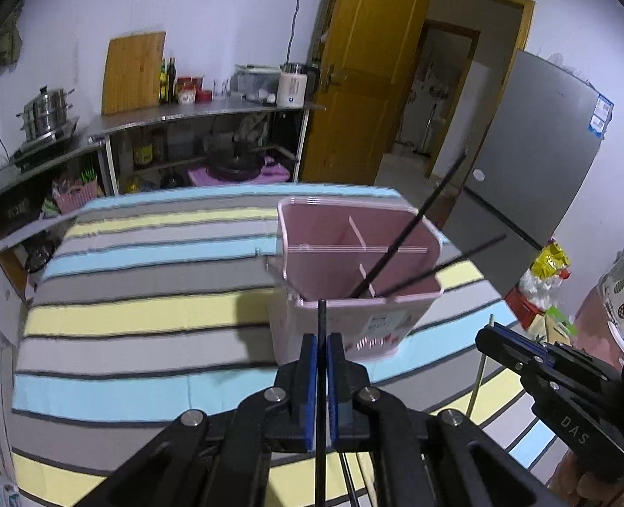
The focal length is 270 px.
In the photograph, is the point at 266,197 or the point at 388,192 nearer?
the point at 266,197

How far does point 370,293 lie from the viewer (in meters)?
0.225

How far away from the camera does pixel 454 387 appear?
261 millimetres

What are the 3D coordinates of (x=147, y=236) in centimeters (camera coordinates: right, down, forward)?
(-25.7, -3.0, 36.3)

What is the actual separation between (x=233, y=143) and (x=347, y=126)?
0.761 metres

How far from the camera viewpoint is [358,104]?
5.210 feet

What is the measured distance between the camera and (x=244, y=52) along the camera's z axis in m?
1.234

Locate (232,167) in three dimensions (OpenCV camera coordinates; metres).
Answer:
(-0.419, -0.458, 1.331)

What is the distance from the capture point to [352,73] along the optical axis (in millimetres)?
1392

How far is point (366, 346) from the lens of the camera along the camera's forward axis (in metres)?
0.261

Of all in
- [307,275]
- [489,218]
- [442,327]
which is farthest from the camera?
[489,218]

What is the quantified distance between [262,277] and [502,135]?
1152 millimetres

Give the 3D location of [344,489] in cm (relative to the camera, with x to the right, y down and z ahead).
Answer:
(2.8, 20.8, 16.8)

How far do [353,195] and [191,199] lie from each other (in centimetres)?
34.9

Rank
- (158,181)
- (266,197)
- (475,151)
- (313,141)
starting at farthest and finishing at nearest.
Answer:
1. (475,151)
2. (313,141)
3. (158,181)
4. (266,197)

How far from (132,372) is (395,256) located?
29.0 centimetres

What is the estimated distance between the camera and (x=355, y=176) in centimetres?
207.6

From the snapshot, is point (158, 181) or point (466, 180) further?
point (158, 181)

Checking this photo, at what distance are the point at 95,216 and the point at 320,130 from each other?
1.431 m

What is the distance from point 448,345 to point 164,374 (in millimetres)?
341

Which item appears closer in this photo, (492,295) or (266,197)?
(492,295)

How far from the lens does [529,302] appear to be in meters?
1.025

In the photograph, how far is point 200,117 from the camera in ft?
4.284
